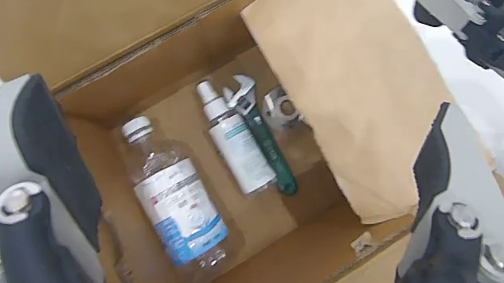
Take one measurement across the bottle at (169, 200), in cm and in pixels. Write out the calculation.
Real span ≈ 6.2 cm
Edge pixels: (146, 213), (202, 184)
Span in pixels = √((202 − 146)² + (213 − 184)²) = 63 px
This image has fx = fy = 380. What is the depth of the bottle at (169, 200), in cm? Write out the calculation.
Distance = focal length × real span ÷ span in pixels = 380 × 6.2 ÷ 63 = 37.4 cm
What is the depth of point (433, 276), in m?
0.071
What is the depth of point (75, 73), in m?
0.279
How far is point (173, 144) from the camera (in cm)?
43.1
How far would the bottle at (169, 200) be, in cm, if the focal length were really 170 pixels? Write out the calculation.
Distance = focal length × real span ÷ span in pixels = 170 × 6.2 ÷ 63 = 16.7 cm
